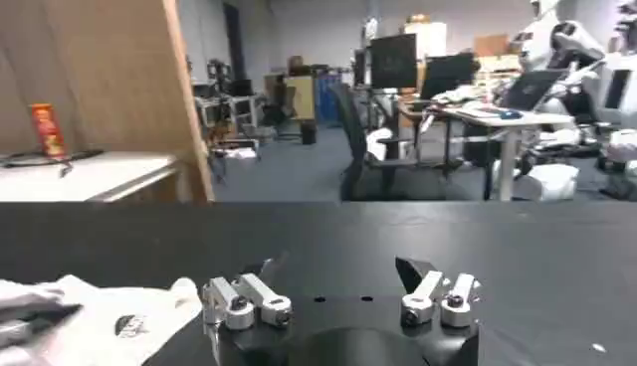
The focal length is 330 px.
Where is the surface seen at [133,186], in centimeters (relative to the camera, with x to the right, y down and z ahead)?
(-57.1, -0.3, 98.5)

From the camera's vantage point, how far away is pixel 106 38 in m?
1.360

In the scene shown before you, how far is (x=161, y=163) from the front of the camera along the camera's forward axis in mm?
1141

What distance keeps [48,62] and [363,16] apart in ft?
20.029

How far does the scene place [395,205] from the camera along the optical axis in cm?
60.0

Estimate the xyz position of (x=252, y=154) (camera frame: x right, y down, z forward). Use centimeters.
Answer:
(-99.1, -47.5, 471.8)

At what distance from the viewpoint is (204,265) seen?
0.444m

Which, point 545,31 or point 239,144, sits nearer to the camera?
point 545,31

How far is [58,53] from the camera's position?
137.1 centimetres

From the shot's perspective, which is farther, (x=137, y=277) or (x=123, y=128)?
(x=123, y=128)

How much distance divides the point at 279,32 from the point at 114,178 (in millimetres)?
6660

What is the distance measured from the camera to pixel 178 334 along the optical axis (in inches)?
12.42

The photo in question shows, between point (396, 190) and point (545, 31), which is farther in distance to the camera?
point (545, 31)

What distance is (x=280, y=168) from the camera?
4153mm

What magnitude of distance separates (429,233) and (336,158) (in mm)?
3963

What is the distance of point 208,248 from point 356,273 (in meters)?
0.233

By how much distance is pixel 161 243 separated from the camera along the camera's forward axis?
517 mm

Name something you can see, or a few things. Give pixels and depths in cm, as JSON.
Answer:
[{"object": "fabric", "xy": [129, 325], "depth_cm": 30.5}]
